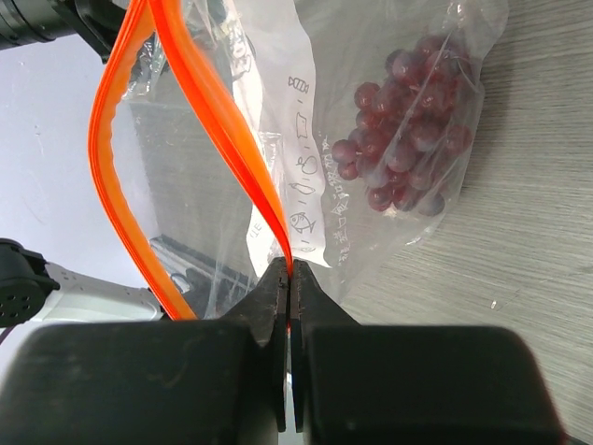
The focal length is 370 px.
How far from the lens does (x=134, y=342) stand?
3.4 cm

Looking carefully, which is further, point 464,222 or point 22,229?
point 22,229

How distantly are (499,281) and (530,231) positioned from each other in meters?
0.052

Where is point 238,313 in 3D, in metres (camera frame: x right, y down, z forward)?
(-0.014, 0.022, 0.088)

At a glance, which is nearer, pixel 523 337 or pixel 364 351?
pixel 364 351

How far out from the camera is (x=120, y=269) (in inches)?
35.36

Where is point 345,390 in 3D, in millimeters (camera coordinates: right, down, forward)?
(4, 15, 32)

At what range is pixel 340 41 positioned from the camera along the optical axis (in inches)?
12.68

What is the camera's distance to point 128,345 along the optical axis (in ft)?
0.111

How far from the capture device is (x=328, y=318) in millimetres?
85

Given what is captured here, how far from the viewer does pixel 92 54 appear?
0.758m

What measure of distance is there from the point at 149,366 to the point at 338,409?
0.67 inches

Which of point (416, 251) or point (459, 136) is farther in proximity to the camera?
point (416, 251)

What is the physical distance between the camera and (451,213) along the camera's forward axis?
0.310 metres

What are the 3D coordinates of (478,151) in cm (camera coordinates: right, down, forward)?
(14.0, -5.4, 27.9)

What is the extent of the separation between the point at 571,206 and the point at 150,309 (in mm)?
570

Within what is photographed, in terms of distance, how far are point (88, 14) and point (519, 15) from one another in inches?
11.63

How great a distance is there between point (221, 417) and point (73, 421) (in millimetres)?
12

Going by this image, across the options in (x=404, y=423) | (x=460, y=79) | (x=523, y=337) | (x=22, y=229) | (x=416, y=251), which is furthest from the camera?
(x=22, y=229)

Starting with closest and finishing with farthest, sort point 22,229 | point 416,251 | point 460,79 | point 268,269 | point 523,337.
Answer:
point 268,269
point 460,79
point 523,337
point 416,251
point 22,229

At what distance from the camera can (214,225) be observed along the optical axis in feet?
2.126

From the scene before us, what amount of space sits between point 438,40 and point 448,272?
0.630 ft

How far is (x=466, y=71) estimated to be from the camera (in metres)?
0.258
